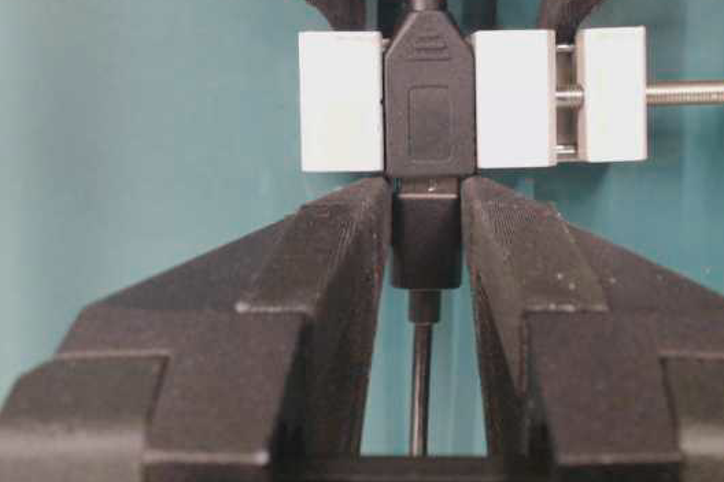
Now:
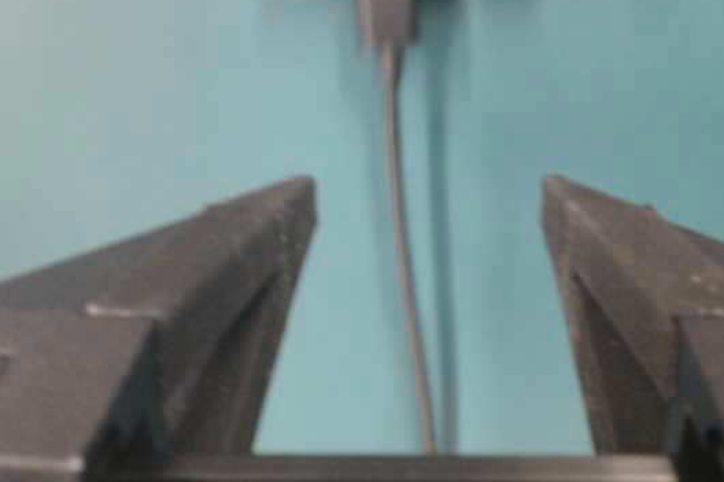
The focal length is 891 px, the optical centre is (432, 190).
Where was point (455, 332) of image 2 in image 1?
out of view
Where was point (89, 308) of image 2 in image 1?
on the gripper
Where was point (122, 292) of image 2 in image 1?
on the gripper
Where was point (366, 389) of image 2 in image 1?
out of view
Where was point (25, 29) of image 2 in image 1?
out of view
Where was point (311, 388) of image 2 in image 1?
out of view
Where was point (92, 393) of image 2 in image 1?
on the gripper
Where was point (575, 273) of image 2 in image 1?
on the gripper
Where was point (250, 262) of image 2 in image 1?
on the gripper
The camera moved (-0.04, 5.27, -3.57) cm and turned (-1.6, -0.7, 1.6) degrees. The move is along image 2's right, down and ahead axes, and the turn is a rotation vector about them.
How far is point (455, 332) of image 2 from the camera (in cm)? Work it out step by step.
In image 1: out of view, so can't triangulate
Estimated depth ≈ 21.4 cm
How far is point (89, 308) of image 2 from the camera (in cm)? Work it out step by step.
In image 1: it moves with the camera, so can't triangulate
Estimated depth ≈ 9.0 cm
